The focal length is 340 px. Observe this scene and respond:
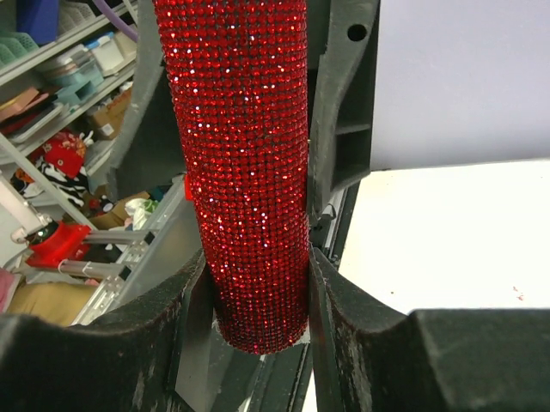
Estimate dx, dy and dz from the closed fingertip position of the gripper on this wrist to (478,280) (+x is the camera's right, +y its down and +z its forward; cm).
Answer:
(32.4, 9.5, 38.0)

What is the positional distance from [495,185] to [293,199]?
0.691m

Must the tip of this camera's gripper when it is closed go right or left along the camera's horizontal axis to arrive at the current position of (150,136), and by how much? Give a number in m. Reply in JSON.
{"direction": "left", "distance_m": 0.045}

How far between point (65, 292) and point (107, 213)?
3.773 ft

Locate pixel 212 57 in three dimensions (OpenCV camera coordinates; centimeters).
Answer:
(-1.5, -3.5, 7.8)

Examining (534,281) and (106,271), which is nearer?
(534,281)

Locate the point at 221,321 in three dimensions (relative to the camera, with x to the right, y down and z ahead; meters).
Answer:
(-0.021, 0.042, 0.125)

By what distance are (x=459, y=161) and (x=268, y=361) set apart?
596mm

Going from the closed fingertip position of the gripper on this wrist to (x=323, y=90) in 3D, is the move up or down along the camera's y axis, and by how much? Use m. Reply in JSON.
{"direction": "up", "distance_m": 0.062}

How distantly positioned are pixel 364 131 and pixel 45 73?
98.04 inches

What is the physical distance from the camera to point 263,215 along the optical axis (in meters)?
0.098

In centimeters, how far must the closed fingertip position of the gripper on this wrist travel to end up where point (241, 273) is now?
4.2

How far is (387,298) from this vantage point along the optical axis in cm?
56.5

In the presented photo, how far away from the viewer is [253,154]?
0.089 metres

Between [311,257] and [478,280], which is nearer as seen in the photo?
[311,257]

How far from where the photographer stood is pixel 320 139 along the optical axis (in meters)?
0.114

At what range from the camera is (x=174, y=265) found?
2.697ft

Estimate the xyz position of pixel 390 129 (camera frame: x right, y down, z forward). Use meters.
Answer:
(0.257, -0.179, 0.763)

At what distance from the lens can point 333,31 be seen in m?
0.135

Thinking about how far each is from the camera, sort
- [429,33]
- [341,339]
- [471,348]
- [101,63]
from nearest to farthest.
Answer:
[471,348] < [341,339] < [429,33] < [101,63]

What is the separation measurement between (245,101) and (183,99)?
0.016 m

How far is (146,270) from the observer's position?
2.771 ft

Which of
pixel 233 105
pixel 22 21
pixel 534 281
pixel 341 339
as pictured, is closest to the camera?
pixel 341 339

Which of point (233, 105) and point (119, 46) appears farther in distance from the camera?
point (119, 46)

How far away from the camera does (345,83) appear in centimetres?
12.4

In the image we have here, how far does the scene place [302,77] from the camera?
0.091m

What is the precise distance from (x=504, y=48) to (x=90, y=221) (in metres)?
2.177
